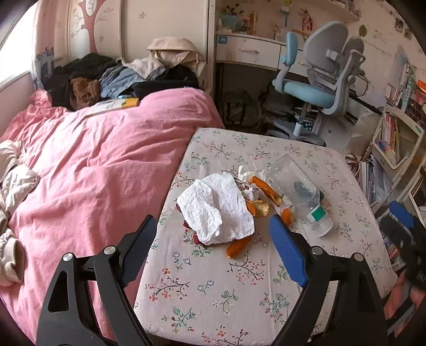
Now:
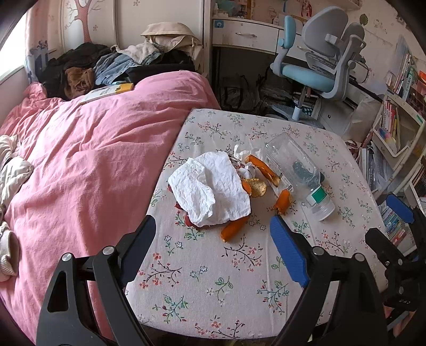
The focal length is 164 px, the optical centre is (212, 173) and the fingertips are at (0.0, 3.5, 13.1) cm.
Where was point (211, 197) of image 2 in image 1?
[218, 218]
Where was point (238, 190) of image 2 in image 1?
[243, 211]
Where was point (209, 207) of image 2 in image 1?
[217, 227]
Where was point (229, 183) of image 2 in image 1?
[234, 204]
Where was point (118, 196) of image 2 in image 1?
[128, 214]
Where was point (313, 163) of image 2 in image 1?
[313, 184]
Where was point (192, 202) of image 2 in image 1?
[200, 222]
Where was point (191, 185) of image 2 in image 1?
[199, 206]
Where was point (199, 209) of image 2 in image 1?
[207, 229]
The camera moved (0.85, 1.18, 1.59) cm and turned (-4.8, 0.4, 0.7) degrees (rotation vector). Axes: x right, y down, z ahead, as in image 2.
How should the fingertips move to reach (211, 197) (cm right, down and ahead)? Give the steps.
Same point in image 1: (218, 218)
Lens distortion: small
With the camera's turn undone = (218, 218) rotated by (4.8, -0.4, -0.7) degrees = (217, 203)
Parallax in x = 217 - 211 = 6 px, too small to triangulate
Depth by eye ≈ 19.6 cm
Right of the camera = (x - centre x) × depth / focal length = (211 - 212) × 19.6 / 164 = -0.1 cm
Down from the camera = (y - centre y) × depth / focal length = (197 - 173) × 19.6 / 164 = 2.9 cm
Offset = (right, down, depth) - fingertips = (-0.1, 2.9, 19.6) - (0.0, 3.5, 13.1) = (-0.1, -0.6, 6.5) cm
Between the fingers? no
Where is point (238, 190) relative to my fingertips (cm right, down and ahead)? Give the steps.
Same point in image 1: (243, 211)
Lens distortion: small
With the camera's turn undone = (243, 211) rotated by (4.8, -0.4, -0.7) degrees = (242, 196)
Parallax in y = 196 - 190 = 6 px, too small to triangulate
Depth by eye ≈ 21.4 cm
Right of the camera = (x - centre x) × depth / focal length = (238 - 212) × 21.4 / 164 = 3.4 cm
Down from the camera = (y - centre y) × depth / focal length = (190 - 173) × 21.4 / 164 = 2.2 cm
Offset = (right, down, depth) - fingertips = (3.4, 2.2, 21.4) - (0.0, 3.5, 13.1) = (3.4, -1.3, 8.3) cm
Between the fingers? no
